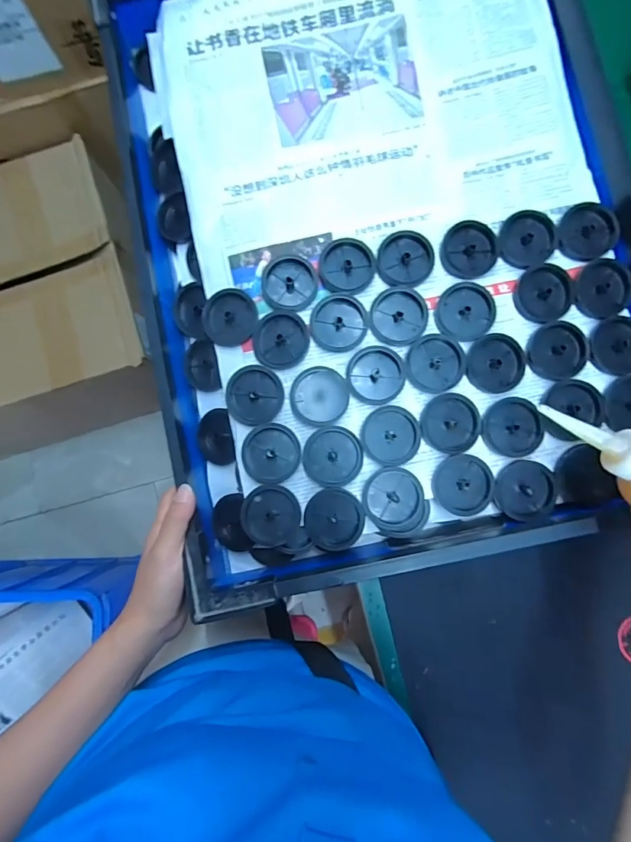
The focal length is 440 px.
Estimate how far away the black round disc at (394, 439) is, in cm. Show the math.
Edges: (390, 405), (390, 466)
Real span: about 5.5 cm
Span in pixels = 466 - 405 = 61 px
Depth = focal length * real span / span in pixels = 440 * 5.5 / 61 = 39.7 cm
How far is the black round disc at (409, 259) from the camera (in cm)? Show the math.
Edges: (376, 259), (434, 259)
Real span: about 5.4 cm
Span in pixels = 434 - 376 = 58 px
Depth = focal length * real span / span in pixels = 440 * 5.4 / 58 = 41.0 cm
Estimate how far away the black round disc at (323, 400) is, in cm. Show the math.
Edges: (319, 366), (319, 427)
Real span: about 5.6 cm
Span in pixels = 427 - 366 = 61 px
Depth = focal length * real span / span in pixels = 440 * 5.6 / 61 = 40.4 cm
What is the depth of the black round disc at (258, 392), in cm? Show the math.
Edges: (254, 365), (254, 426)
Real span: about 5.6 cm
Span in pixels = 426 - 365 = 61 px
Depth = focal length * real span / span in pixels = 440 * 5.6 / 61 = 40.4 cm
